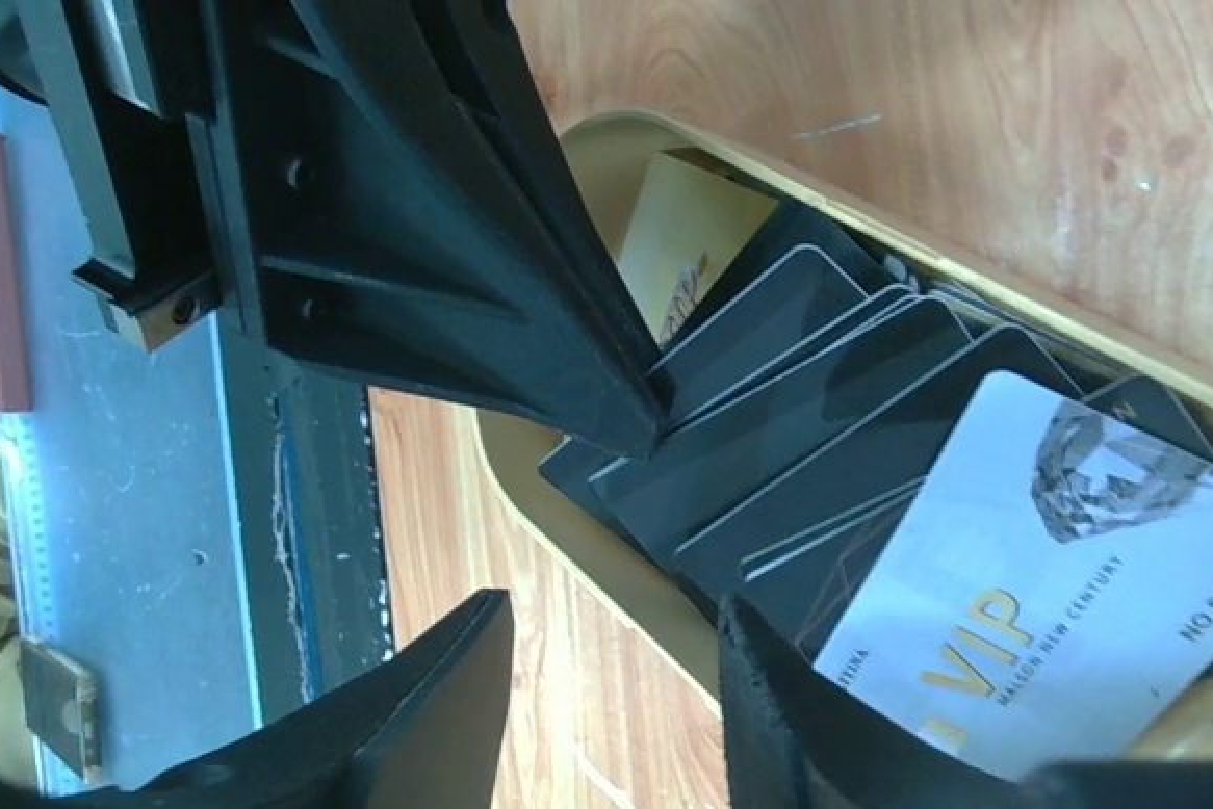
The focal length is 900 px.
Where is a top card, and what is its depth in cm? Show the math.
Location: (1089, 556)
Opposite edges: (914, 504), (1198, 673)
Size in pixels = √((1198 - 914)² + (673 - 504)²) = 330 px
Actual size ≈ 5.3 cm
Distance from the camera = focal length × actual size / size in pixels = 900 × 5.3 / 330 = 14.5 cm
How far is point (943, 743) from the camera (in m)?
0.177
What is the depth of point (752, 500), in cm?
18.3
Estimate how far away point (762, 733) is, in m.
0.088
